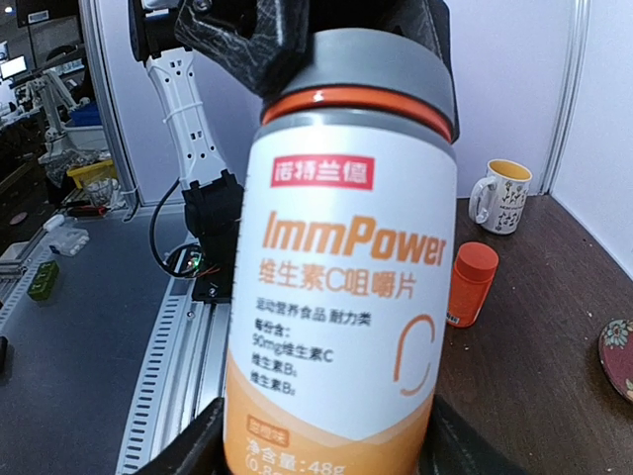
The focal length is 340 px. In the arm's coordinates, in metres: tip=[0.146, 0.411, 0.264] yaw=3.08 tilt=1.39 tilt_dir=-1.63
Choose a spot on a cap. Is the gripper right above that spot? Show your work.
Cap: pixel (478, 259)
Going straight down, the gripper lands at: (326, 415)
Gap right in the picture ≈ 0.179 m
Gap up in the picture ≈ 0.239 m
Picture right, in the arm's axes = (cos(yaw), sin(yaw)) = (cos(3.08), sin(3.08)) = (-0.998, 0.062)
Picture up, in the arm's axes = (-sin(yaw), cos(yaw)) = (-0.062, -0.998)
Move = gap right × picture right + gap up × picture up = 0.179 × (-0.998, 0.062) + 0.239 × (-0.062, -0.998) = (-0.193, -0.227) m
Goal = tip + move = (0.146, 0.411) + (-0.193, -0.227) = (-0.047, 0.184) m
Distance to move = √((-0.193)² + (-0.227)²) = 0.298 m
Lined up (within 0.02 m)? 0.298 ≥ 0.02, so no
